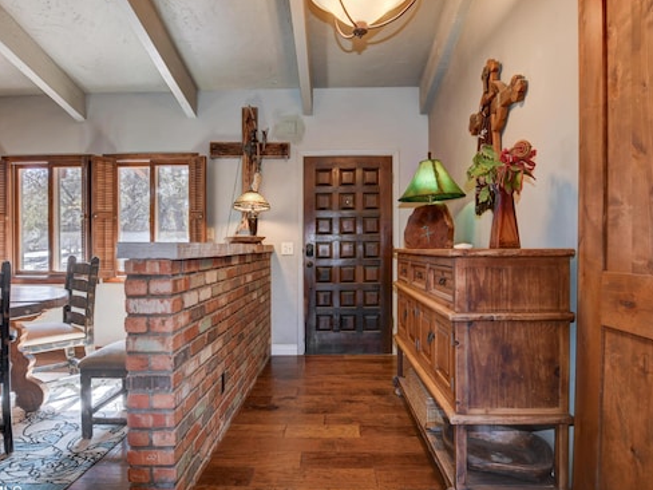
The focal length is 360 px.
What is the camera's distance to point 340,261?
358 cm

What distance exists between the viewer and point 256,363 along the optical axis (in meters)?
2.85

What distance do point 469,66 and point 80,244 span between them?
3.79 meters

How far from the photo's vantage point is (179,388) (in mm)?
1424

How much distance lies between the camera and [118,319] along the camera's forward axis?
3554mm

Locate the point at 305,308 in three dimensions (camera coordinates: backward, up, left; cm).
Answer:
(-359, -62, 21)

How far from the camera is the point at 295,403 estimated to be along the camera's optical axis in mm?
2379

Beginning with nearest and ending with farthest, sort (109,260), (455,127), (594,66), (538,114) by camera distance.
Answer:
(594,66)
(538,114)
(455,127)
(109,260)

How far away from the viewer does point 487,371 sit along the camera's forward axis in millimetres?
1342

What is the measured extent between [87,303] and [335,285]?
2.07 meters

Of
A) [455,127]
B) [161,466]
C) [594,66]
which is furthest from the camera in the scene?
[455,127]

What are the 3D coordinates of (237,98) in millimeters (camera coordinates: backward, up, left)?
(-3557, 1472, 894)

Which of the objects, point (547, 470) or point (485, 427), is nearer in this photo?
point (547, 470)

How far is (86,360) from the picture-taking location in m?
1.90

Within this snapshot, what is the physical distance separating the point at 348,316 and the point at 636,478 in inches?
104

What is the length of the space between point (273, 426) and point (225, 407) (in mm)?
296

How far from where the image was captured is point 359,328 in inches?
141

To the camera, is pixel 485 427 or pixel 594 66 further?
pixel 485 427

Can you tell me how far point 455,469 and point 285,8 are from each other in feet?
9.82

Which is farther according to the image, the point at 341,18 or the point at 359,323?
the point at 359,323

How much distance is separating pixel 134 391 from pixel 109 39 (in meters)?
2.94

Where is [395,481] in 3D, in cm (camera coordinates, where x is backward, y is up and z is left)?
(-162, -103, -30)

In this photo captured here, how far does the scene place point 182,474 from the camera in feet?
4.81
